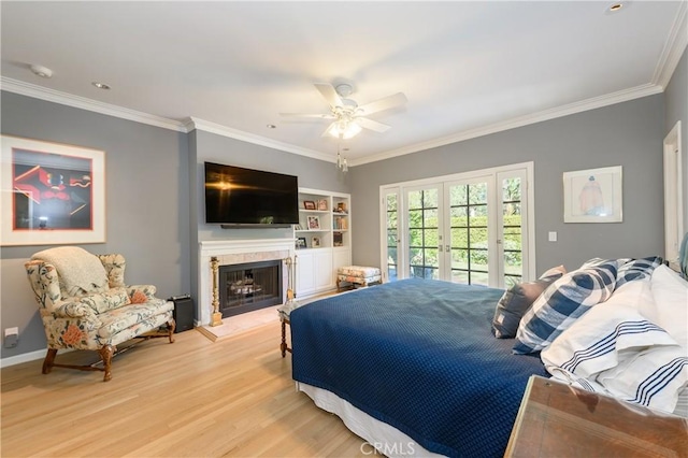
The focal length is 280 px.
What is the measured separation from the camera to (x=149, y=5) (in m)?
1.75

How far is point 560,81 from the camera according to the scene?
271 cm

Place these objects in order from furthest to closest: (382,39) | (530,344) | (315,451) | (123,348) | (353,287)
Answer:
(353,287), (123,348), (382,39), (315,451), (530,344)

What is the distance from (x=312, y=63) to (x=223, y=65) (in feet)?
2.48

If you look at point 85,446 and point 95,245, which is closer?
point 85,446

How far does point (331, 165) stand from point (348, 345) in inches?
164

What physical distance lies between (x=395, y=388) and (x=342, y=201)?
454cm

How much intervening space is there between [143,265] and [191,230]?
67 centimetres

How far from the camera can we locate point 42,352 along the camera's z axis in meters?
2.77

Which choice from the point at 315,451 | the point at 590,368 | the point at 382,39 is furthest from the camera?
the point at 382,39

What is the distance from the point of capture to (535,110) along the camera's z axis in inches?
133

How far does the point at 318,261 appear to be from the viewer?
5.09 metres

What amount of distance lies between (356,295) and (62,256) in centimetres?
275

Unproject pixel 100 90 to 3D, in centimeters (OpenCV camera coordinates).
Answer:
(-243, -138, 280)

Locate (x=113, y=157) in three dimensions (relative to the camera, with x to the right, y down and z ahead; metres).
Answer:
(-2.63, -0.82, 3.21)

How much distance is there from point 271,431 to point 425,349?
1135 millimetres

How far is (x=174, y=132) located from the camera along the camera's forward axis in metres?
3.66

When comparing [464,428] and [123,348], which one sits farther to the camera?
[123,348]

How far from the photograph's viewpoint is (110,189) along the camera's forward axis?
3180 mm

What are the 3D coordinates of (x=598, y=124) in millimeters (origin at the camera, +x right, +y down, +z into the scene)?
(2843, -1172, 3141)

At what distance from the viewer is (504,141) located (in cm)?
381

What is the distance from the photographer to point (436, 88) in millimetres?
2809

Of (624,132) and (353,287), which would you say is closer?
(624,132)
